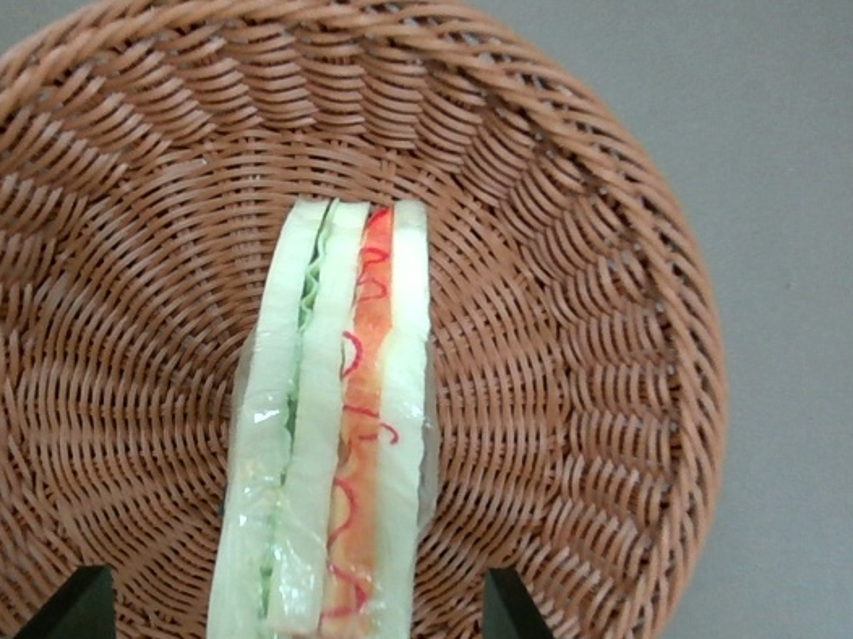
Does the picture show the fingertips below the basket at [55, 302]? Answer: yes
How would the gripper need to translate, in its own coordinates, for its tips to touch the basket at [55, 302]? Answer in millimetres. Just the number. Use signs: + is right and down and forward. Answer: [-102, -67, +93]
